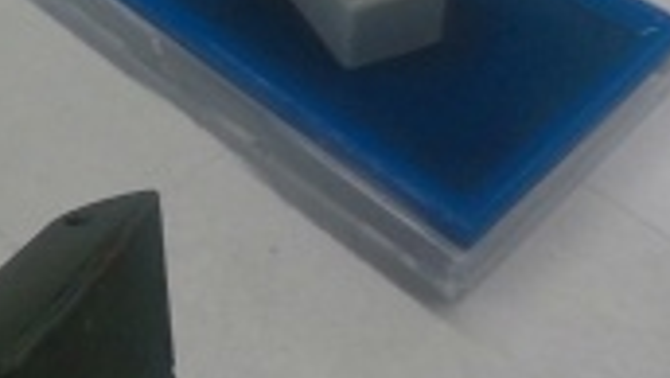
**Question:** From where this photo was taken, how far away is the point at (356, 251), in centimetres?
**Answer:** 16.5 cm

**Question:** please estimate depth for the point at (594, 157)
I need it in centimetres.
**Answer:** 17.5 cm

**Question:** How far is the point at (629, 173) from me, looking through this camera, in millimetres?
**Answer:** 180 mm

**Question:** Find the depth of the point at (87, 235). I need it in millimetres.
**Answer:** 86 mm

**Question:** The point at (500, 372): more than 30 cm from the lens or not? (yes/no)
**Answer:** No

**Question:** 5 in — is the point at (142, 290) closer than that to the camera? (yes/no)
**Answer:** Yes

